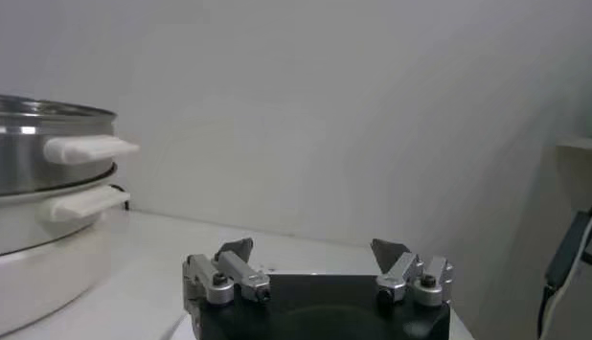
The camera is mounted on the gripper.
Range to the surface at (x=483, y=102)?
about 0.585 m

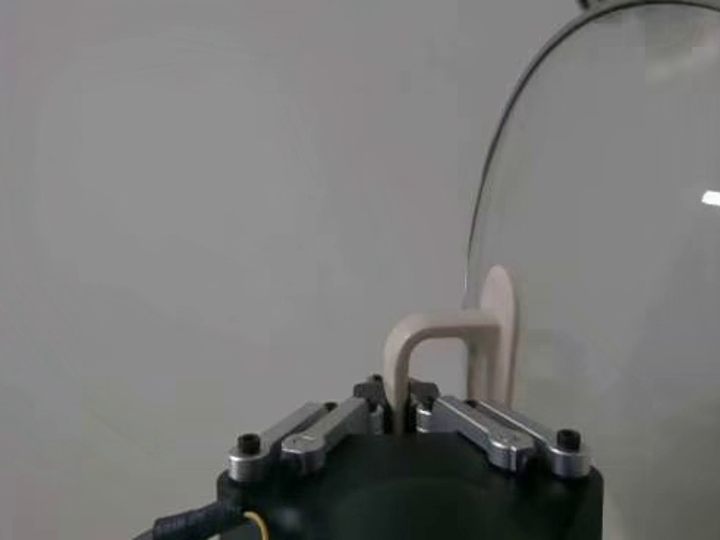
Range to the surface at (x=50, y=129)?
about 0.665 m

